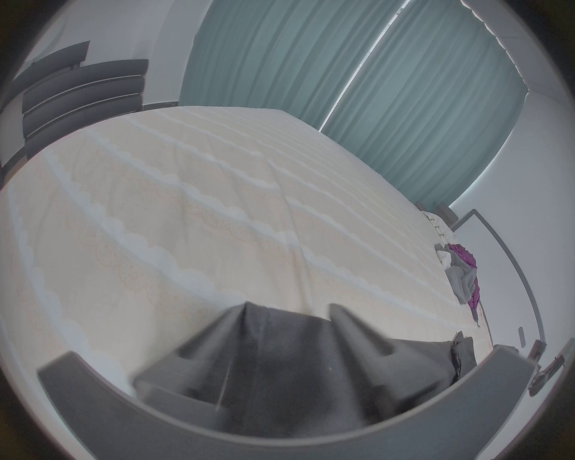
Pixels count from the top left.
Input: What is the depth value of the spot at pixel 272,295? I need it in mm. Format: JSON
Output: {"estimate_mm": 115}
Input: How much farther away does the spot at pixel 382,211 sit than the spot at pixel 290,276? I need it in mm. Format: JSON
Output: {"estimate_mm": 270}
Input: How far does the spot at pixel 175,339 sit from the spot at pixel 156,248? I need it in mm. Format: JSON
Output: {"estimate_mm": 65}
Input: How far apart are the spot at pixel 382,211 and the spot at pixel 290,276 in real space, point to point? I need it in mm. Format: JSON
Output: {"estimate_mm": 395}
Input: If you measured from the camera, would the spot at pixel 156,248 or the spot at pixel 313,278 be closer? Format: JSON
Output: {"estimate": "spot at pixel 156,248"}
